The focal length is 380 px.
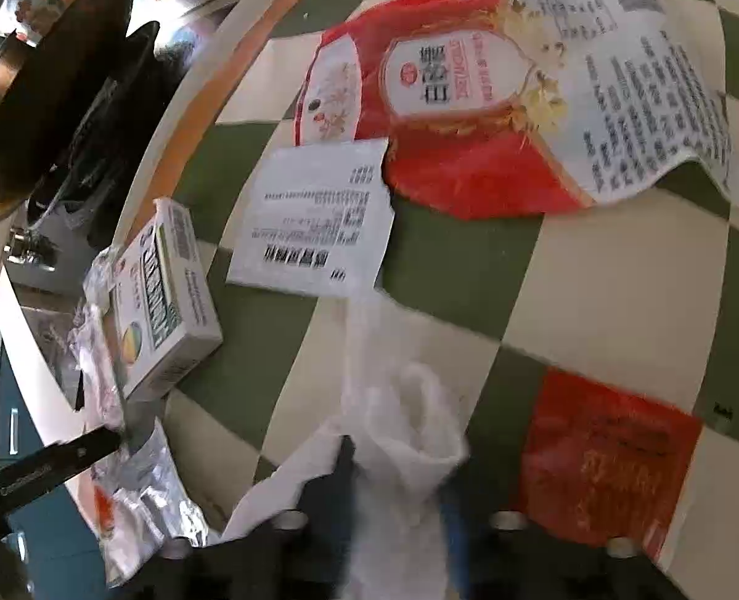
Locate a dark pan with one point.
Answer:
(49, 111)

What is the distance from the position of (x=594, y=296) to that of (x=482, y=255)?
1.85 inches

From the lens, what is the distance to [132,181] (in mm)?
299

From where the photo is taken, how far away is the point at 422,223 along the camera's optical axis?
0.16 metres

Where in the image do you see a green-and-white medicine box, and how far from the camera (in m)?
[166,296], 0.192 m

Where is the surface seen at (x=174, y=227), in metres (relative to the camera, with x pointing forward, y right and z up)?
(0.218, -0.125, 0.049)

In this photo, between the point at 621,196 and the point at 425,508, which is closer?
the point at 425,508

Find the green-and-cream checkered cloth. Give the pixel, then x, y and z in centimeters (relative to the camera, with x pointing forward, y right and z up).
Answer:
[708, 315], at (10.2, 12.7, -0.1)

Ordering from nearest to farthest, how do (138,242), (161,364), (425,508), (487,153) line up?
(425,508) → (487,153) → (161,364) → (138,242)

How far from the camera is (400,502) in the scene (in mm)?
100

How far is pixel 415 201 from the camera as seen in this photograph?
0.541ft

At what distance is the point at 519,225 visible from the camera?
0.473 ft

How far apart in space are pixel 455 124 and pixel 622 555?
0.576 feet

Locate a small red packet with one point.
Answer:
(603,461)

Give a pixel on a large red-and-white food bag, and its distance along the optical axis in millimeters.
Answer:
[511, 93], 150 millimeters

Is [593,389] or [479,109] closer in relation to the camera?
[593,389]

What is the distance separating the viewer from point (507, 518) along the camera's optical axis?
0.228 feet

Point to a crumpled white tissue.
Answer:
(400,425)

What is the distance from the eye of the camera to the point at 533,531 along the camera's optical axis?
6.4 centimetres

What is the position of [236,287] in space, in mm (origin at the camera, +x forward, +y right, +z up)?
(204, -74, 8)

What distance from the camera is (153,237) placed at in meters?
0.21

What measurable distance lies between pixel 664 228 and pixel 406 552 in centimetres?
15.2

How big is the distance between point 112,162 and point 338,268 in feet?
0.93
